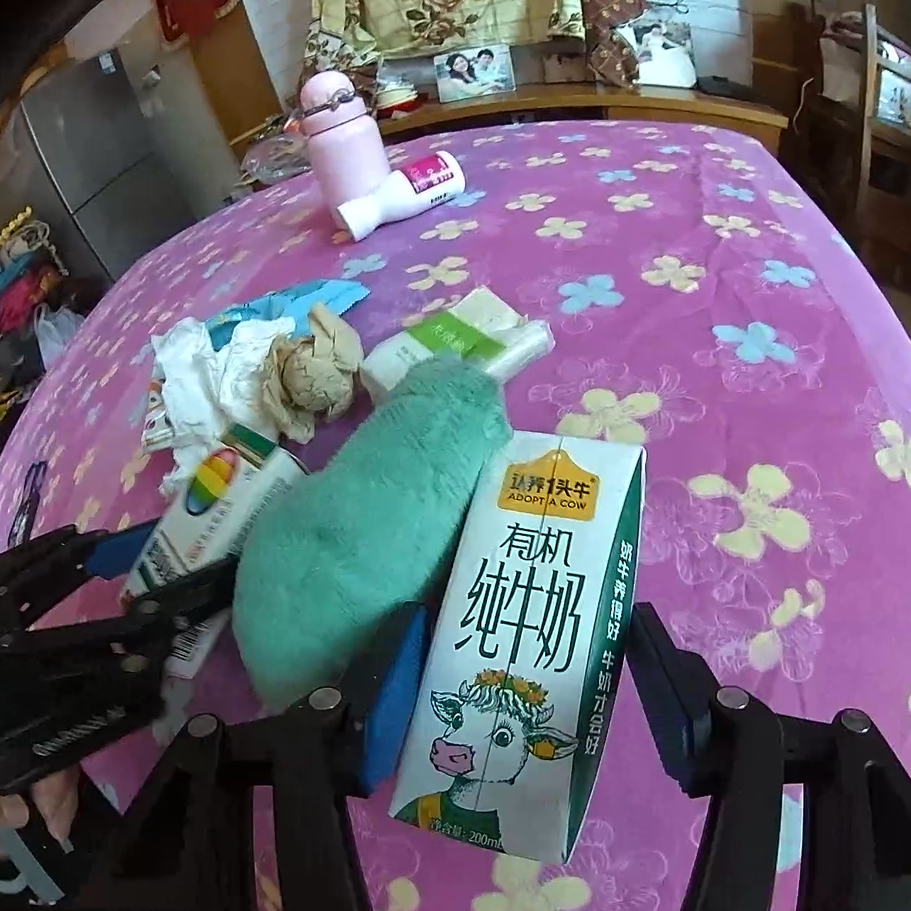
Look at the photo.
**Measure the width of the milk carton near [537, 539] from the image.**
46 millimeters.

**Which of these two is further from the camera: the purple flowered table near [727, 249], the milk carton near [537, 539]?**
The purple flowered table.

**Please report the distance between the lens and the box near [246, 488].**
145 millimeters.

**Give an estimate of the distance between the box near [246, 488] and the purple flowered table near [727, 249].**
315 millimeters.

